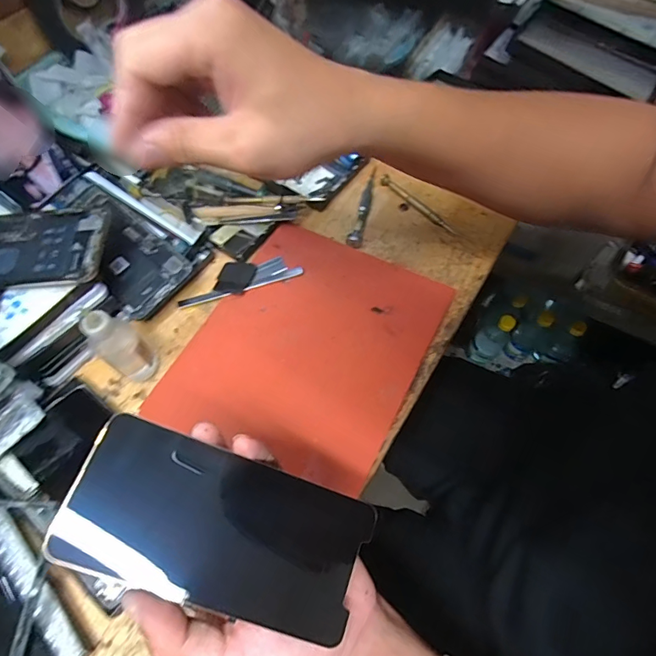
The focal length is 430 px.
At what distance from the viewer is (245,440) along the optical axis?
230mm

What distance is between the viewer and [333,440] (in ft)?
1.196

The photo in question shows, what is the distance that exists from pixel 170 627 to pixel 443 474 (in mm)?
364

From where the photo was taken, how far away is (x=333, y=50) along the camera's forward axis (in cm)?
74.4

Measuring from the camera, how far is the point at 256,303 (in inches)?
16.84

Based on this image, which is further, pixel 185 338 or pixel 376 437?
pixel 185 338

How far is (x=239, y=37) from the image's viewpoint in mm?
190

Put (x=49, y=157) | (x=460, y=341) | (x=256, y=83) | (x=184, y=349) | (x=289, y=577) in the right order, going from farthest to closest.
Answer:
(x=460, y=341) → (x=49, y=157) → (x=184, y=349) → (x=289, y=577) → (x=256, y=83)

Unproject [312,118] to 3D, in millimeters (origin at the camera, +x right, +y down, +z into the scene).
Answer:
(-7, -103, 212)

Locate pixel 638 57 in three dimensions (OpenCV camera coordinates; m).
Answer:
(0.356, -0.310, 0.492)

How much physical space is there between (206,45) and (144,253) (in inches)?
10.75

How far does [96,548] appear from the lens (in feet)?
0.670

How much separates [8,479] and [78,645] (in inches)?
5.27

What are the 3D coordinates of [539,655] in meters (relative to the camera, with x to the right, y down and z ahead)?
(0.159, 0.246, 0.324)

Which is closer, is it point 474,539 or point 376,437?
point 376,437

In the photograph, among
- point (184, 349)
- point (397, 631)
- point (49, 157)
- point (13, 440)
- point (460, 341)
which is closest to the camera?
point (397, 631)

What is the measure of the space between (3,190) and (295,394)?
357mm

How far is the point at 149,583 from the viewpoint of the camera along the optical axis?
0.206 meters

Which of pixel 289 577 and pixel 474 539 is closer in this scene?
pixel 289 577

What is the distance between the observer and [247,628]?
0.211m

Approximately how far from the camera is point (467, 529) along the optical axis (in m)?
0.442

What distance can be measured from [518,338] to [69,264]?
884mm

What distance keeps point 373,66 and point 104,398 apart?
0.682m
